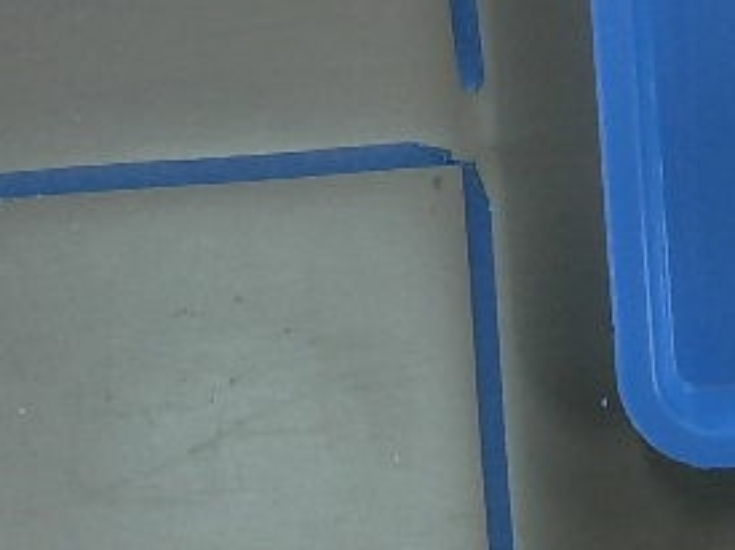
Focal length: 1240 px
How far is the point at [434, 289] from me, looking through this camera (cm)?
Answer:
48.7 cm.
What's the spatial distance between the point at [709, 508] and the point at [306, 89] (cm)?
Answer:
23.1 cm.
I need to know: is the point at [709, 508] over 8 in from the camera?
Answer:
Yes.
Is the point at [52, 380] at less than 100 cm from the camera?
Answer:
Yes.
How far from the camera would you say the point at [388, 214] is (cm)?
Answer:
48.5 cm.
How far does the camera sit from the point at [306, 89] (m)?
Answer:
0.483 m.
